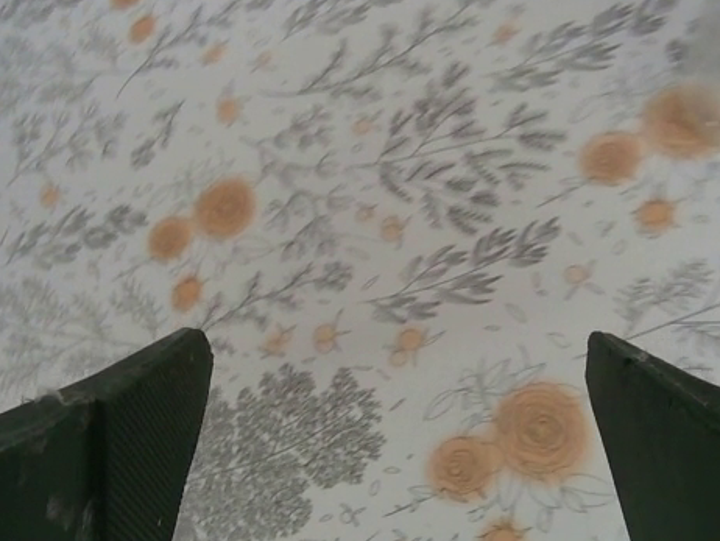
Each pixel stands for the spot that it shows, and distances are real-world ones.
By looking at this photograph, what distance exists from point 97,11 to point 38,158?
0.12 metres

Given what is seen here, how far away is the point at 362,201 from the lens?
1.141ft

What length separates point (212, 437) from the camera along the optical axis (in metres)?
0.34

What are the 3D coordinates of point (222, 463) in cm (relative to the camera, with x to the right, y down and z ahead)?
(-7.4, 10.5, 33.4)

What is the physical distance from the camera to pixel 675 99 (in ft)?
1.00

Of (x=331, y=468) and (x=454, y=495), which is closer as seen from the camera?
(x=454, y=495)

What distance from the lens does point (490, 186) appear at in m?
0.33

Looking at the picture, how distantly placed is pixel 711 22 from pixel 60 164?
0.41m

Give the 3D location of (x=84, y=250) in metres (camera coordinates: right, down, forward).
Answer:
(-0.178, -0.013, 0.402)

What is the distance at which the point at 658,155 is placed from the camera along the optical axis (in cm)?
30.1

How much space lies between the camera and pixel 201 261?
0.37m

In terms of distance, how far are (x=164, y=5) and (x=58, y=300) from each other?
8.57 inches

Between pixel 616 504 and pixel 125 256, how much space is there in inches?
12.25

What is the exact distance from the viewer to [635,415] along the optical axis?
121 mm

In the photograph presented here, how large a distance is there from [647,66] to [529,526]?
0.792 feet

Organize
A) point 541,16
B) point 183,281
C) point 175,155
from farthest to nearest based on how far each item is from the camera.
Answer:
point 175,155 > point 183,281 > point 541,16

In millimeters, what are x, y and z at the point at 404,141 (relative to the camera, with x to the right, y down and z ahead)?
(26, -74, 349)

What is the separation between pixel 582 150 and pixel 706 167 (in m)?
0.06

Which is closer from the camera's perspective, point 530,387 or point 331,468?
point 530,387

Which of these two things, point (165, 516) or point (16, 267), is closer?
point (165, 516)

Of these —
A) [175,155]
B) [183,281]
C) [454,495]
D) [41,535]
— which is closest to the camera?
[41,535]

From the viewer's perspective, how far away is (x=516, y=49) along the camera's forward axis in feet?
1.12

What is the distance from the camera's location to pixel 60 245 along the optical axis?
41.0cm
